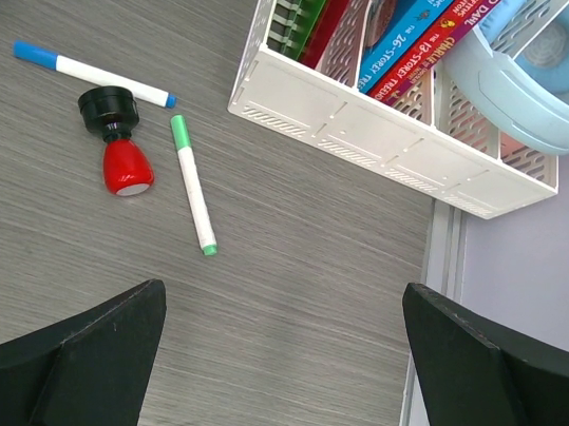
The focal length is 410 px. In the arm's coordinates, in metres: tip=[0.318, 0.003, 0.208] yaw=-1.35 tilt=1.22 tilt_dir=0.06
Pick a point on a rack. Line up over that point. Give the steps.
Rack: pixel (432, 144)
Going straight down, the gripper lands at: (187, 334)
Error right in the image ≈ 0.192 m
Error up in the image ≈ 0.169 m
Image right, in the arm's axes = (cos(yaw), sin(yaw)) = (cos(-1.35), sin(-1.35)) = (0.219, -0.976)
Image up, in the arm's axes = (-sin(yaw), cos(yaw)) = (0.976, 0.219)
Move = error right * image right + error up * image up = 0.192 * (0.219, -0.976) + 0.169 * (0.976, 0.219) = (0.207, -0.150) m
New position = tip + move = (0.318, 0.003) + (0.207, -0.150) = (0.525, -0.147) m
Length of the move = sqrt(0.207^2 + (-0.150)^2) = 0.256 m
Already lined up (within 0.02 m)? 0.256 >= 0.02, so no
